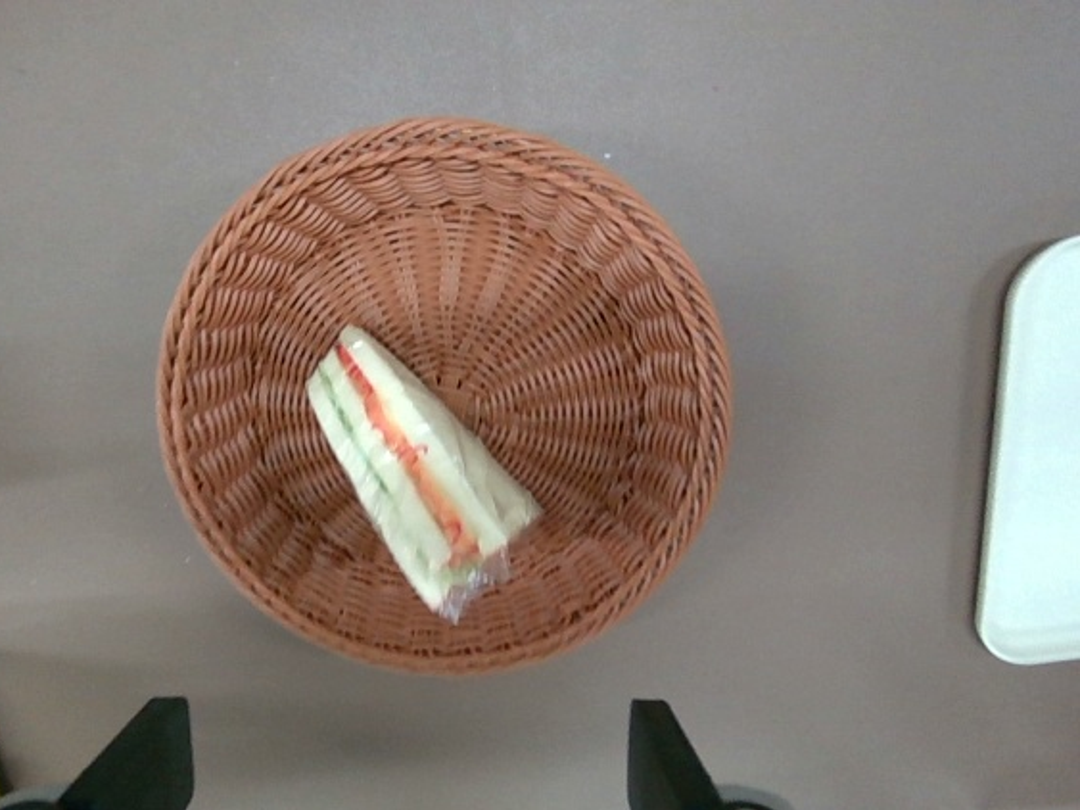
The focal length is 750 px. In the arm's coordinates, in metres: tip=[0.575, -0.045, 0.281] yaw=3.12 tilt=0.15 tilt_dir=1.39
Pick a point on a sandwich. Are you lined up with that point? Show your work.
Sandwich: at (419, 469)
Spot straight below the gripper: (452, 455)
Gap right in the image: about -0.016 m
Gap up in the image: about -0.006 m
Image right, in the arm's axes = (cos(yaw), sin(yaw)) = (cos(3.12), sin(3.12)) = (-1.000, 0.022)
Image up, in the arm's axes = (-sin(yaw), cos(yaw)) = (-0.022, -1.000)
Move = gap right * image right + gap up * image up = -0.016 * (-1.000, 0.022) + (-0.006) * (-0.022, -1.000) = (0.016, 0.006) m
Target = tip + move = (0.575, -0.045) + (0.016, 0.006) = (0.591, -0.039) m
Distance to move = sqrt(0.016^2 + 0.006^2) = 0.017 m
Lined up (within 0.02 m)? 0.017 < 0.02, so yes
